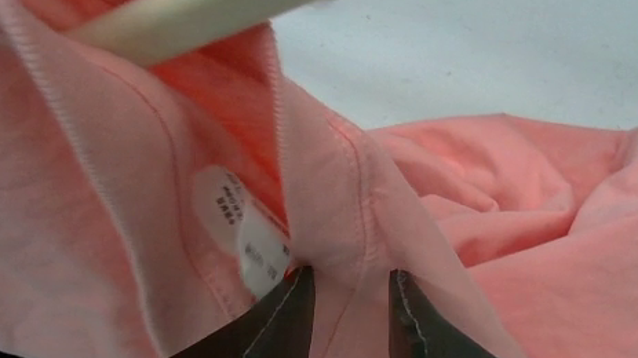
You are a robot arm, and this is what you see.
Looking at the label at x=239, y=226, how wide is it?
Approx. 13 millimeters

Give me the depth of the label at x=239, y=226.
Approx. 128 millimeters

